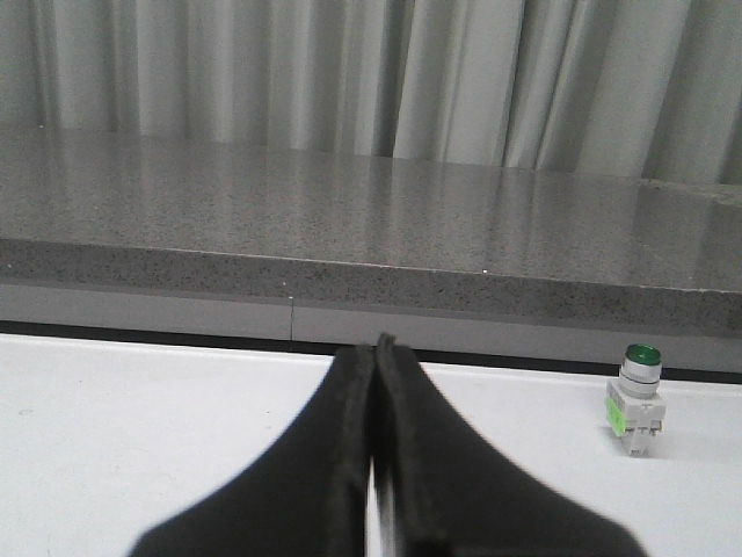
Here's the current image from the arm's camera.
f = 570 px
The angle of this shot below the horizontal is 21 deg.
